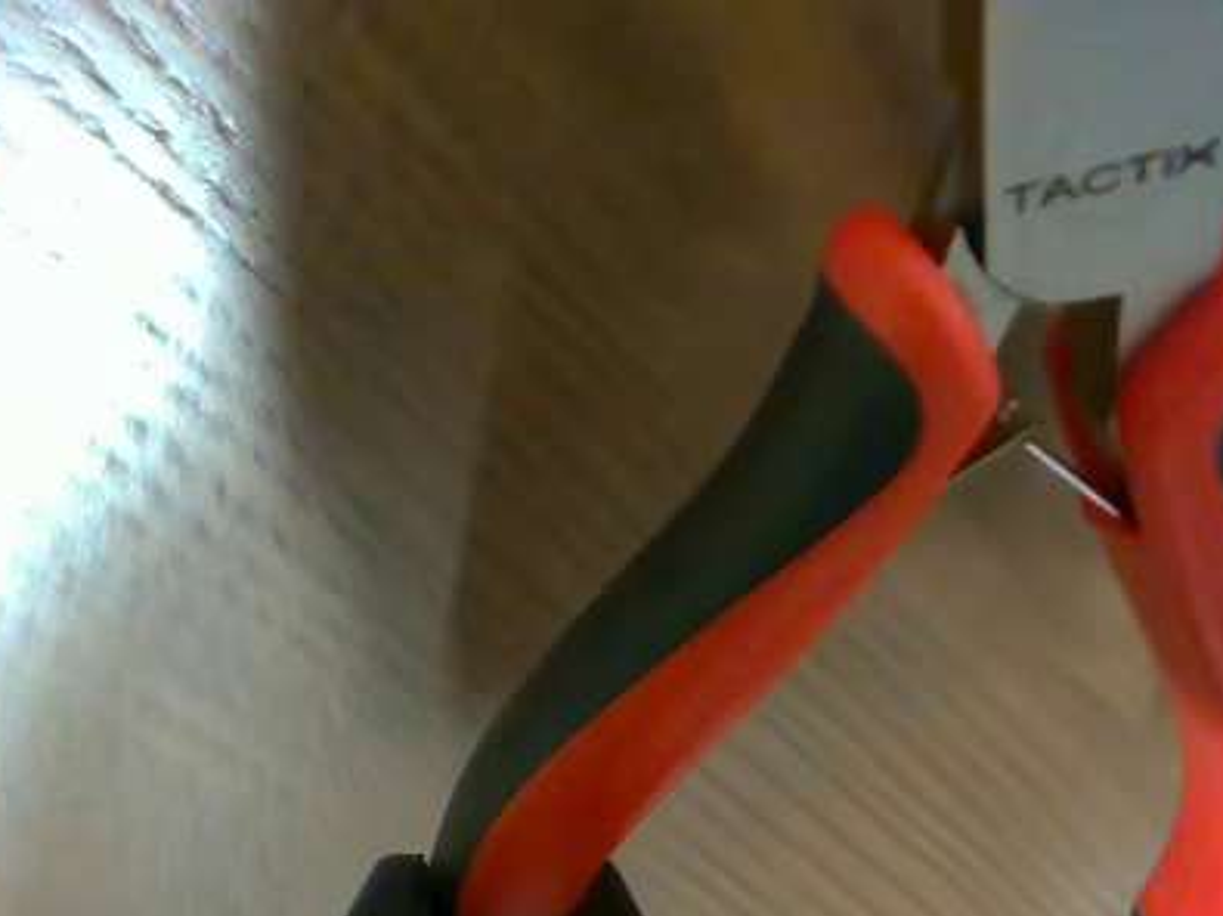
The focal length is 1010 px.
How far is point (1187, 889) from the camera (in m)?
0.091
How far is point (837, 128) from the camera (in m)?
0.073
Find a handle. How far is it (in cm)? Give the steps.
Pixel: (732, 589)
Edge pixels: (611, 585), (766, 692)
Span in pixels = √((766 − 611)² + (692 − 585)²) = 188 px
Real span ≈ 1.4 cm
Distance = focal length × real span / span in pixels = 1010 × 1.4 / 188 = 7.5 cm
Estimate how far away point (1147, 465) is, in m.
0.071
